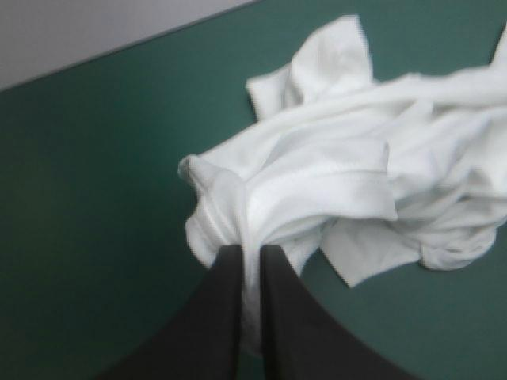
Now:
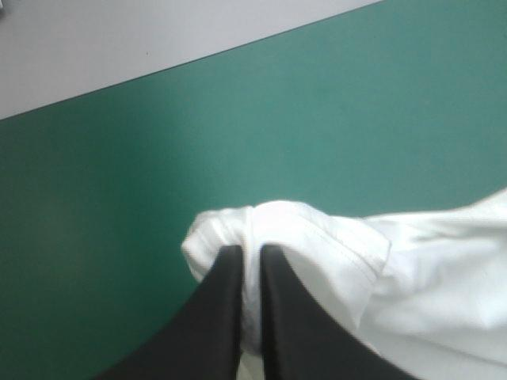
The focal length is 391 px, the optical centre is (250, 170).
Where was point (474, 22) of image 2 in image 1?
out of view
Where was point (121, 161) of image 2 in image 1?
[67, 211]
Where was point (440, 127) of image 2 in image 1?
out of view
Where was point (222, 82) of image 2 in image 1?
[217, 80]
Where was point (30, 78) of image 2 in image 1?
out of view
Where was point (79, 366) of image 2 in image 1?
out of view
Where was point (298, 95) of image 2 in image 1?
hidden
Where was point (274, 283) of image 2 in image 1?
on the gripper
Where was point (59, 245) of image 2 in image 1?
out of view
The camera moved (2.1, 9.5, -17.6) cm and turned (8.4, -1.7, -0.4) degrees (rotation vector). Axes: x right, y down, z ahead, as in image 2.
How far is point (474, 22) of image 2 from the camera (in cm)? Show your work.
Match in image 1: out of view, so can't triangulate
Depth ≈ 58.6 cm
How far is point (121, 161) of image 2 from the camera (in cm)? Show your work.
Match in image 1: (67, 211)
Lens distortion: small
Corrected for the turn = (67, 211) rotated by (-8.4, 1.7, 0.4) degrees = (76, 268)
Disparity in y = 268 - 161 = 107 px
Pixels from centre = 268 - 170 = 98 px
Depth = (focal length · move down - pixels from centre · move ahead) / disparity = (391 · 9.5 - 98 · (-17.6)) / 107 = (3714.5 - (-1724.8)) / 107 = 5439.3 / 107 = 50.8 cm
